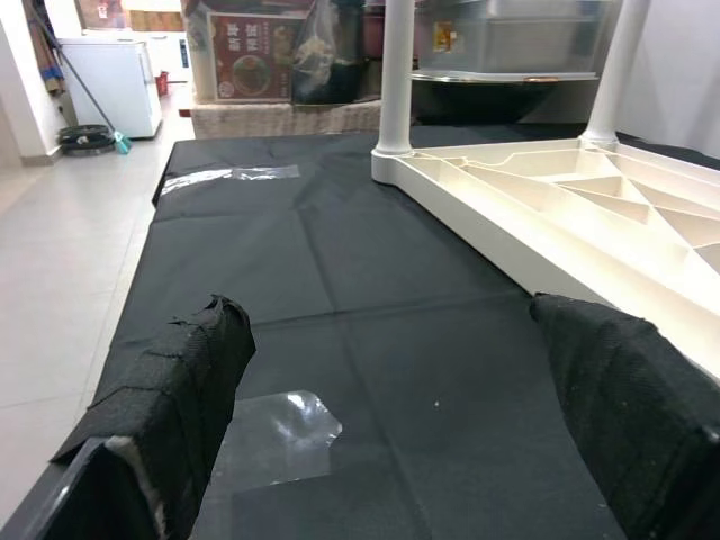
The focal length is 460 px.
**Question:** Give the depth of the black tablecloth at 339,282 relative to the camera.
**Answer:** 14.4 inches

**Question:** Which is farther away in this picture, point 306,408 or point 278,188?
**Answer:** point 278,188

**Question:** Please tell me the depth of point 663,235 as seen from the camera.
**Answer:** 14.6 inches

**Question:** Looking at this photo, is point 658,156 or point 163,305 farther from where the picture was taken?
**Answer:** point 658,156

